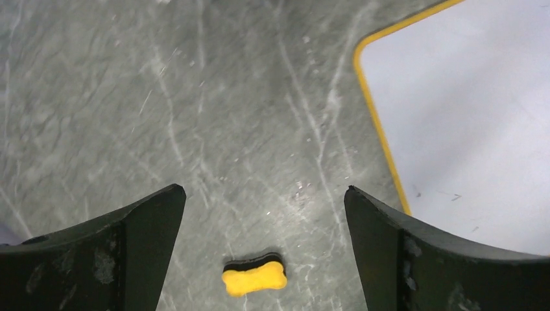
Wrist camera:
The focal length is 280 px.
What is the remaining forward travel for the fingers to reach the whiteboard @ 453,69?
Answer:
14.8 centimeters
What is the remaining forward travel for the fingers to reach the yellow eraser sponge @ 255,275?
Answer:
1.5 centimeters
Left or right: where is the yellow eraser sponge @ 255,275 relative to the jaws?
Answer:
Left
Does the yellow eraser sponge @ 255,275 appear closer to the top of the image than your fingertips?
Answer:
No
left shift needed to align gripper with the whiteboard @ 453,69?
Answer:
No
